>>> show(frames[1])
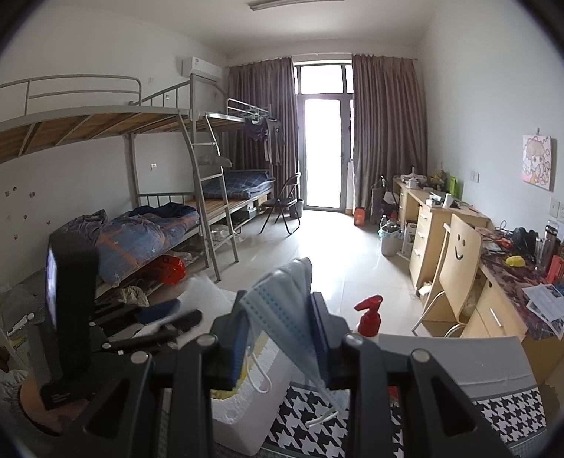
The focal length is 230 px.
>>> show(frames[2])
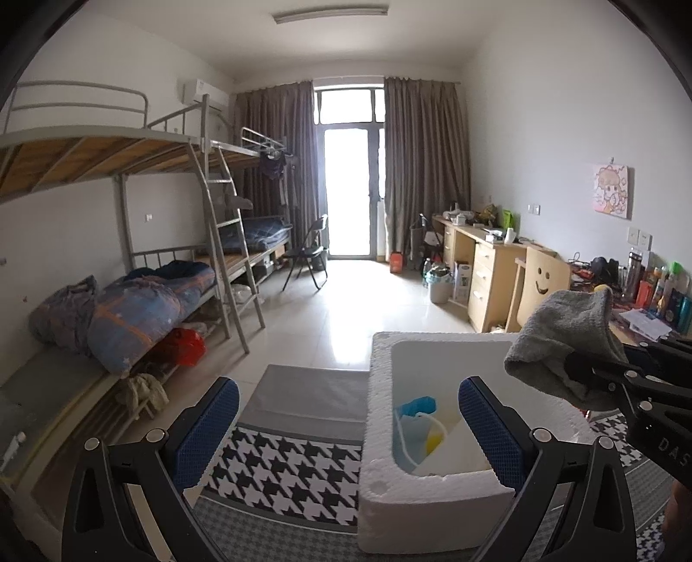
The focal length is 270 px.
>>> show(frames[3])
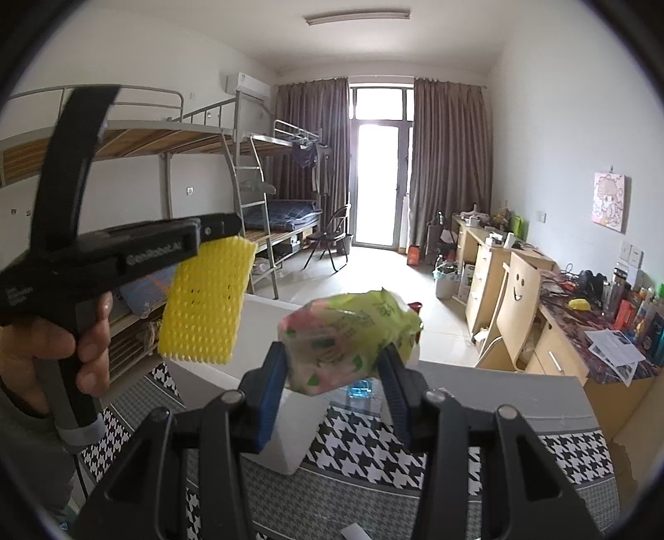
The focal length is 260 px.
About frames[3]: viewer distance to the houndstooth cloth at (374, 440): 0.32 m
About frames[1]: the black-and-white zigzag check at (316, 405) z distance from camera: 0.28 m
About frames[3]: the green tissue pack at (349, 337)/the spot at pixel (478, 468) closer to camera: the green tissue pack at (349, 337)
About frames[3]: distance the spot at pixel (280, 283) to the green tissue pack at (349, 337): 2.61 m
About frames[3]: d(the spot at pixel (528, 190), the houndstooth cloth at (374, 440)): 2.58 m
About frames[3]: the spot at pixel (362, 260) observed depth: 3.42 m
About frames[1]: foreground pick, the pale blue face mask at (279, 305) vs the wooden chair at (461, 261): the pale blue face mask
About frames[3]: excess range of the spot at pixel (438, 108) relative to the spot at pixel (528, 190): 0.97 m
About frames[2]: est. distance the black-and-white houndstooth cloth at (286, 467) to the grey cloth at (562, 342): 0.32 m
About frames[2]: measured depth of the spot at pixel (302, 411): 0.37 m
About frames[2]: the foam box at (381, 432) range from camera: 0.15 m
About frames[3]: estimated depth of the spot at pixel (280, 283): 2.67 m
